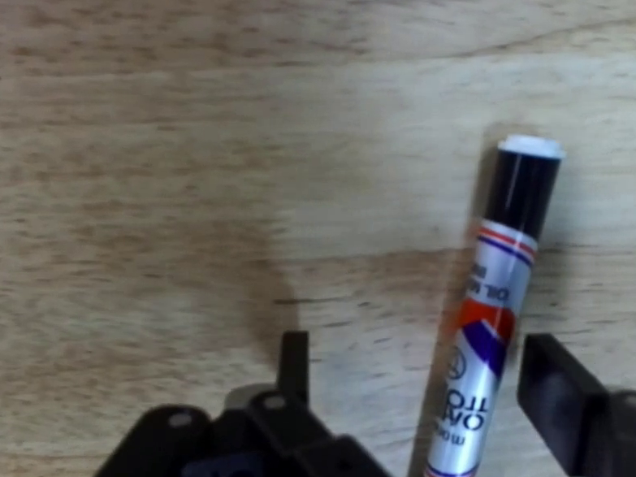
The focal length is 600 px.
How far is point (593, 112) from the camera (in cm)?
16.0
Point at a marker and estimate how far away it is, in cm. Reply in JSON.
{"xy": [530, 155], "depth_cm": 14.9}
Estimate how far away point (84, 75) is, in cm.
14.9
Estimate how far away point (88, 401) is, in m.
0.175
